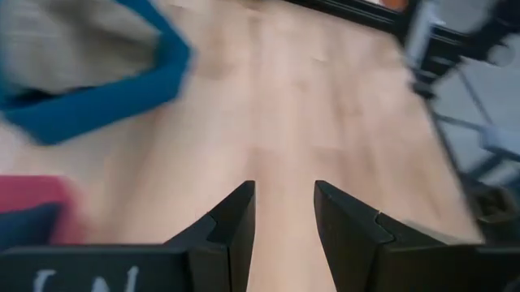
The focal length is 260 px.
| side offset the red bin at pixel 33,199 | 19.1 cm left |
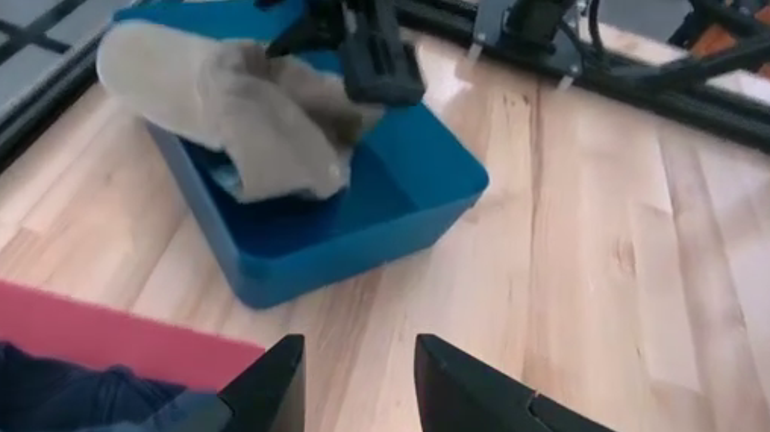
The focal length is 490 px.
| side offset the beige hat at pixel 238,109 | 6.0 cm left |
